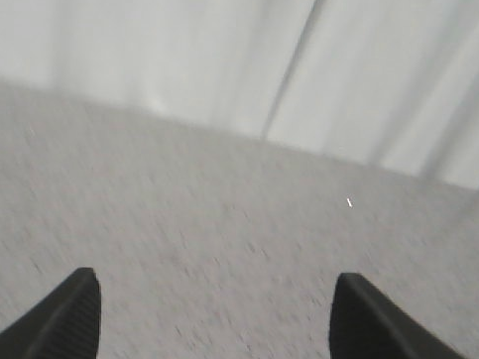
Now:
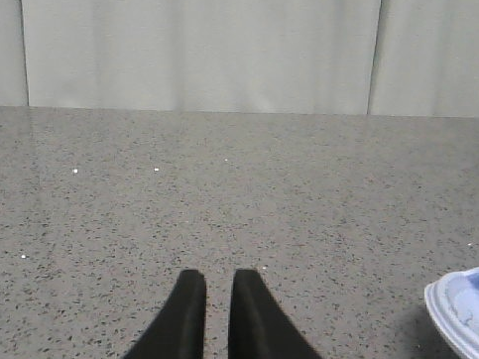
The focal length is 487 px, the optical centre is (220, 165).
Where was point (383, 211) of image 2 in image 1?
[255, 295]
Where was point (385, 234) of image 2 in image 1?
[252, 334]
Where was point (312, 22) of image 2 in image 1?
[231, 29]
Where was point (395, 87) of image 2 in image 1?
[295, 117]
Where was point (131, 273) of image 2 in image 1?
out of view
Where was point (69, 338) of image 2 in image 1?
out of view
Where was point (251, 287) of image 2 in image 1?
on the gripper
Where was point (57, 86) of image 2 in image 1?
out of view
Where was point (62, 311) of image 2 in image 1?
out of view
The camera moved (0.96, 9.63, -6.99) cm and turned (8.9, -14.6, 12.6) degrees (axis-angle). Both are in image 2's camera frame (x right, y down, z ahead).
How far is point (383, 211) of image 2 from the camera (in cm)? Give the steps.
Match in image 1: (255, 295)
Lens distortion: small
With the camera's turn undone = (255, 295) rotated by (-8.9, 14.6, -12.6) degrees = (431, 364)
Parallax in y = 364 - 211 = 153 px
Pixels from centre = 364 - 165 = 199 px
Depth = (focal length * move down - pixels from centre * move ahead) / parallax = (487 * 9.63 - 199 * (-6.99)) / 153 = (4689.81 - (-1391.01)) / 153 = 6080.82 / 153 = 39.7 cm
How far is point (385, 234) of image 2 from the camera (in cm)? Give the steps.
Match in image 1: (252, 334)
Lens distortion: small
With the camera's turn undone = (252, 334) rotated by (-8.9, 14.6, -12.6) degrees = (439, 411)
Parallax in y = 411 - 234 = 177 px
Pixels from centre = 411 - 165 = 246 px
Depth = (focal length * move down - pixels from centre * move ahead) / parallax = (487 * 9.63 - 246 * (-6.99)) / 177 = (4689.81 - (-1719.54)) / 177 = 6409.35 / 177 = 36.2 cm
